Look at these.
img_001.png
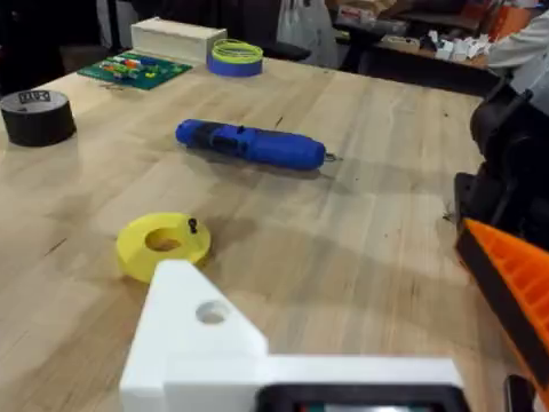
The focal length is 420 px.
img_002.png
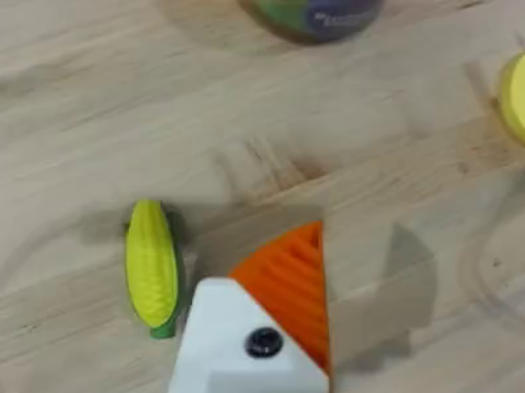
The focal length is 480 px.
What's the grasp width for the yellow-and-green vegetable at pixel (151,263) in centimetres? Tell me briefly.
Around 3.4 centimeters, I'd say.
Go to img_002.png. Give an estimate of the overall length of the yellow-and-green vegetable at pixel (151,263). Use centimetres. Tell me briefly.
I'd say 9.3 centimeters.
